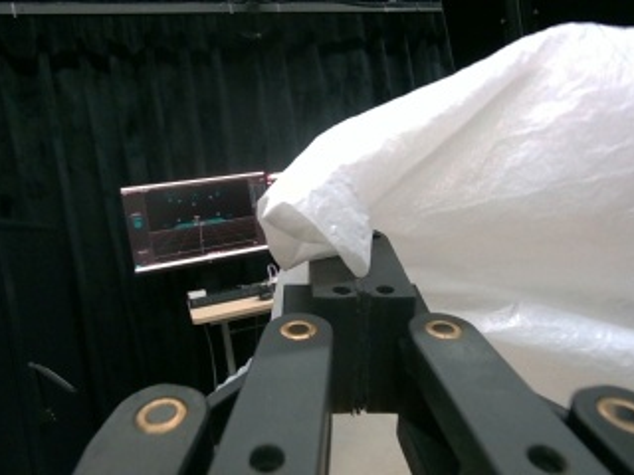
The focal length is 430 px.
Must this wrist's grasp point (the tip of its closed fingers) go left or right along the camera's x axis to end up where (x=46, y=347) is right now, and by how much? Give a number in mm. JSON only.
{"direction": "left", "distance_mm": 895}

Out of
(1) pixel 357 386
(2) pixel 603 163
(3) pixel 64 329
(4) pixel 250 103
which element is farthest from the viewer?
(4) pixel 250 103

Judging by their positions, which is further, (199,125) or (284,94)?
(284,94)

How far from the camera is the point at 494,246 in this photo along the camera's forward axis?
0.430 feet

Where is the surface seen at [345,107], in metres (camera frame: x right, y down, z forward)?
(0.145, -0.670, 2.221)

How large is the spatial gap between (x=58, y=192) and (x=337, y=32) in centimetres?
156.4

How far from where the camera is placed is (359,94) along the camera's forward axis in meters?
2.25

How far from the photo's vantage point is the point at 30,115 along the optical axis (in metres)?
1.79

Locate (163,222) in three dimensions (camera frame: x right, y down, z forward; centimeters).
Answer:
(-62.0, -6.0, 170.5)

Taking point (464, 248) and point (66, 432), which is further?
point (66, 432)

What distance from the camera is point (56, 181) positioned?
1.80 metres

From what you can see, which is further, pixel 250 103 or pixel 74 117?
pixel 250 103

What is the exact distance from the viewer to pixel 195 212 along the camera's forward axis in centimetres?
175.0

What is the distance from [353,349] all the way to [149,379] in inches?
80.84

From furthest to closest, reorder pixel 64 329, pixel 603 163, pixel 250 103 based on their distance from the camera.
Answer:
pixel 250 103
pixel 64 329
pixel 603 163

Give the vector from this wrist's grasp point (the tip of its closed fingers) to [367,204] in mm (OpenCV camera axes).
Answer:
(7, -15, 0)

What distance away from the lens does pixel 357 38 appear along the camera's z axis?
7.437ft

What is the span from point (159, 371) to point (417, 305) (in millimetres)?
2047

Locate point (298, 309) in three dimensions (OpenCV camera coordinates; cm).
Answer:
(-0.4, 1.5, 8.8)

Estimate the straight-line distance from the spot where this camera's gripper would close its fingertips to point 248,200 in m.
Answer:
1.75

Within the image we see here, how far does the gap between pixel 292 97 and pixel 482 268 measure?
2.13 meters

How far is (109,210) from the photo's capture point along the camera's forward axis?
1.86 meters

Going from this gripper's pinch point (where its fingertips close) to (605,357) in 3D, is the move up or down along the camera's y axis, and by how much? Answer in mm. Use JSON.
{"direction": "down", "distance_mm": 26}

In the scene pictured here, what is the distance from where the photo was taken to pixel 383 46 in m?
2.32

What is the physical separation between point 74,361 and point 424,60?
7.381 ft

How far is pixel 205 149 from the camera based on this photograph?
1989mm

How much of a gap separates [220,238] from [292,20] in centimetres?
119.3
